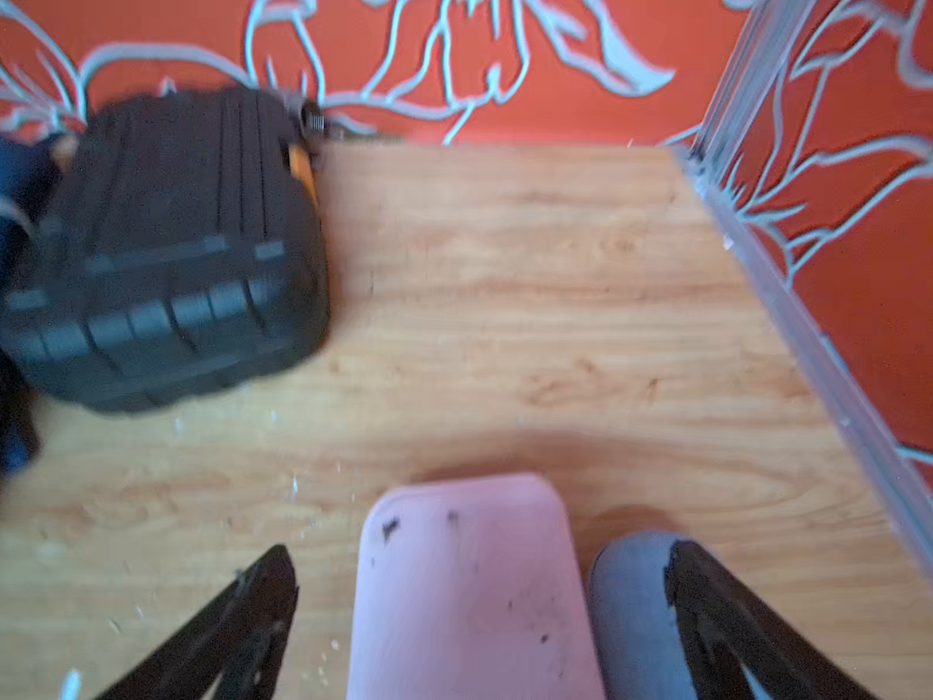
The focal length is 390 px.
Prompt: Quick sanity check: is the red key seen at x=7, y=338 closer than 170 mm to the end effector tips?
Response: Not visible.

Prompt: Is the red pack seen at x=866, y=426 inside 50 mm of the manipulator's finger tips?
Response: No red pack visible.

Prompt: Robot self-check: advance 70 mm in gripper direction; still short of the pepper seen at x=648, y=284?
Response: Not visible.

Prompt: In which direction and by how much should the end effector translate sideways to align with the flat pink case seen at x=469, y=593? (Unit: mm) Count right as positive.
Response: -4

